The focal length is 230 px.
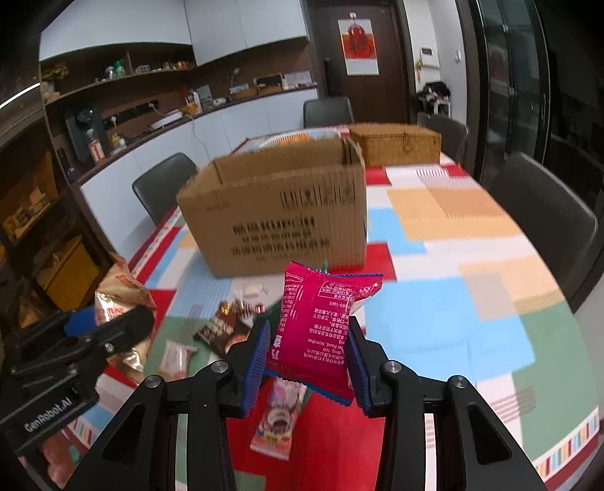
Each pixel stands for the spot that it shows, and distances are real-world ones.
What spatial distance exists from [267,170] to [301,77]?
6.695 feet

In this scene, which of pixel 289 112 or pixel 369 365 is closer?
pixel 369 365

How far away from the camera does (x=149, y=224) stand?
1.043m

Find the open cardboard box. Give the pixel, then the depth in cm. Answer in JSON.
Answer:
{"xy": [279, 211], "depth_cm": 26.2}

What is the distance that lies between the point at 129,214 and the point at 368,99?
7.787 ft

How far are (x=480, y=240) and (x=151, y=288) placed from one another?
60.4 cm

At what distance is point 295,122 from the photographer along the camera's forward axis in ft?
5.952

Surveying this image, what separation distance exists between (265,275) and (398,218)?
25.9cm

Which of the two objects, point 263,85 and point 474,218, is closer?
point 474,218

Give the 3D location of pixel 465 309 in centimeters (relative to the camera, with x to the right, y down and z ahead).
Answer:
(20.5, 6.3, 24.3)

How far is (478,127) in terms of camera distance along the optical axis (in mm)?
1279

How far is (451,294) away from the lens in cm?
26.4

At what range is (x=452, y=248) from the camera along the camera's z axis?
1.062ft

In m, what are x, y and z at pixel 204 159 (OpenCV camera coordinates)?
(-0.775, -0.779, 1.557)

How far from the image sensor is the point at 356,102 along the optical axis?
6.568 feet

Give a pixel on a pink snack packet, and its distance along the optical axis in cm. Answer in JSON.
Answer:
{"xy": [317, 328], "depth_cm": 10.5}

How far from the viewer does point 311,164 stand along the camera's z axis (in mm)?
361

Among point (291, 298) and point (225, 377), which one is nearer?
point (225, 377)

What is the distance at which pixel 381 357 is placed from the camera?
0.268ft
